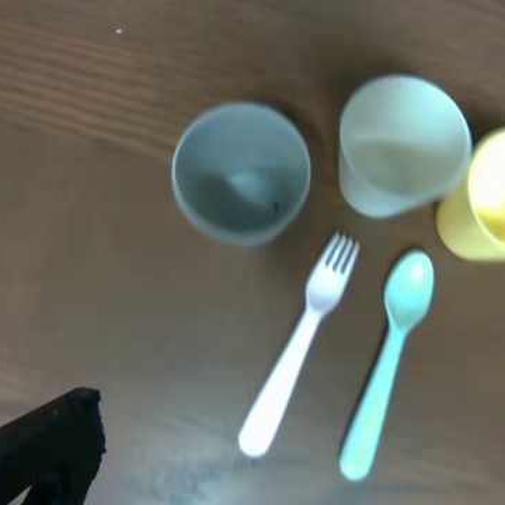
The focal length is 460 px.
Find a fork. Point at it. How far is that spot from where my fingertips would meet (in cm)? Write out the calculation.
Where the fingertips would meet: pixel (308, 414), depth ≈ 9.5 cm
Fork: pixel (333, 268), depth ≈ 33.0 cm
Forward = object depth - fingertip depth = 33.0 - 9.5 = 23.5 cm
Right of the fingertips ≈ 1.5 cm
Down from the fingertips ≈ -2.3 cm
Straight-line distance = √(forward² + right² + down²) = √(23.5² + 1.5² + (-2.3)²) = 23.7 cm
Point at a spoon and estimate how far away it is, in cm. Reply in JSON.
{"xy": [411, 279], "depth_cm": 32.7}
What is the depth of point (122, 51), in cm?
34.6
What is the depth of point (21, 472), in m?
0.07
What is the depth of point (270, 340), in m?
0.32
